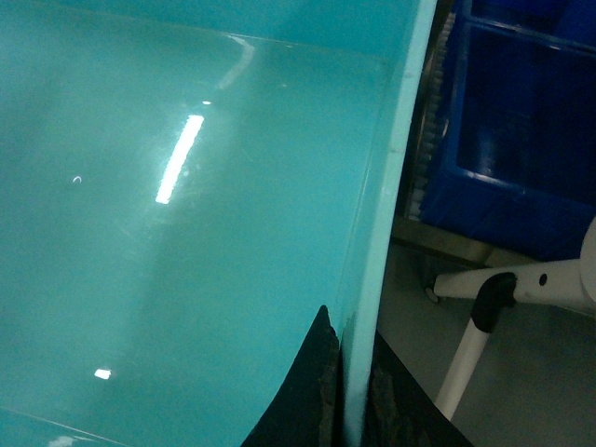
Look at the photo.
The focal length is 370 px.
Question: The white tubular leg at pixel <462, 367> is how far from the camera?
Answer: 65.6 centimetres

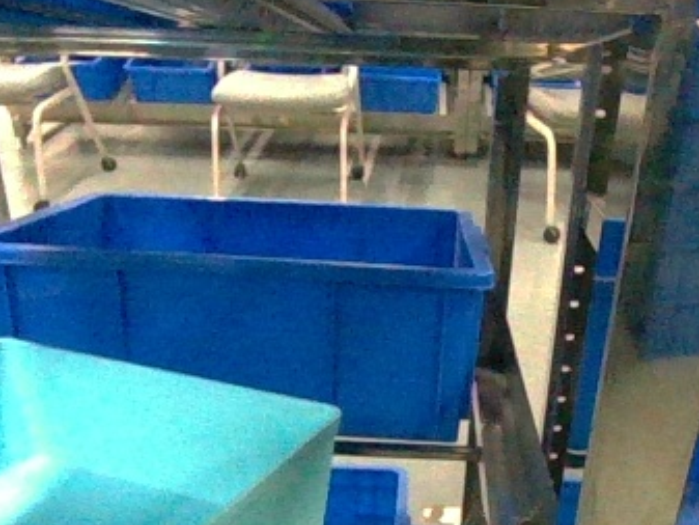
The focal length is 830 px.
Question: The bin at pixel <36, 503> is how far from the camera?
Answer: 65.4 centimetres

